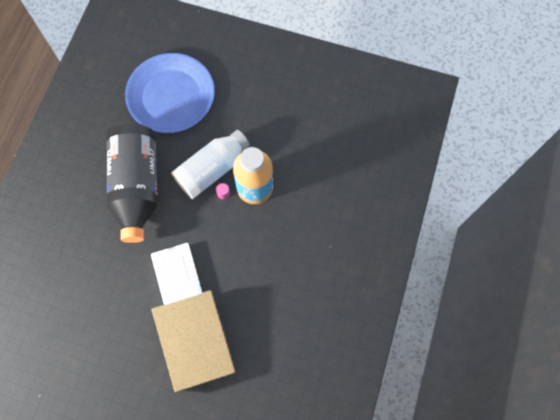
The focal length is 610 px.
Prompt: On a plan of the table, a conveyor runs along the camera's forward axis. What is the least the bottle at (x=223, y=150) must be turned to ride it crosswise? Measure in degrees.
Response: 41 degrees

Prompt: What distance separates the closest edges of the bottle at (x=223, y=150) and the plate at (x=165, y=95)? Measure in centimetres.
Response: 4.5 centimetres

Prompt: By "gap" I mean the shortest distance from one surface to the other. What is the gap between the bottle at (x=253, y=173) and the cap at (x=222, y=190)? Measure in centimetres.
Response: 1.2 centimetres

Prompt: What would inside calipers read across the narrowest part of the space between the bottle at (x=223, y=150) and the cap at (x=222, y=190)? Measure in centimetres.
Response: 0.8 centimetres

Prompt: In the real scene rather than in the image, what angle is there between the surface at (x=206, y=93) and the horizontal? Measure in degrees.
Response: 28 degrees

